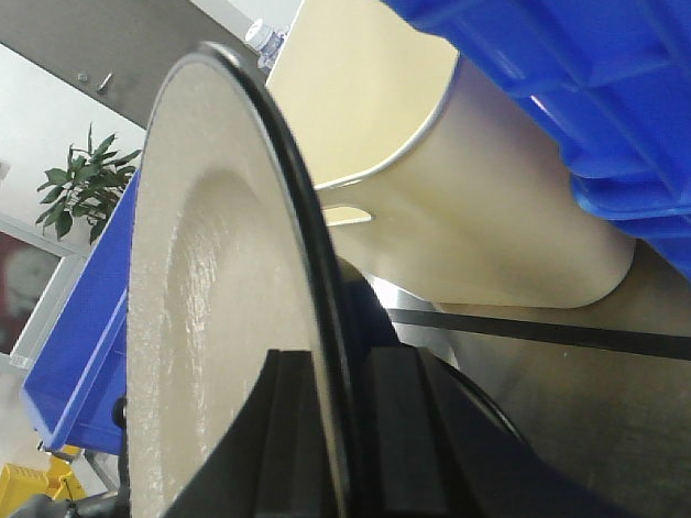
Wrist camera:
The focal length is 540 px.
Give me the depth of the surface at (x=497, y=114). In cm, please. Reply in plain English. The image puts the surface at (x=497, y=114) at a depth of 27.3 centimeters.
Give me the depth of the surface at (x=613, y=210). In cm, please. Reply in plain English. The image puts the surface at (x=613, y=210) at a depth of 22.9 centimeters.
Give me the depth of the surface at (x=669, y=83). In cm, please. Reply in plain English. The image puts the surface at (x=669, y=83) at a depth of 16.3 centimeters.
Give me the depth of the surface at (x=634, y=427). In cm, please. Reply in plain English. The image puts the surface at (x=634, y=427) at a depth of 33.9 centimeters.
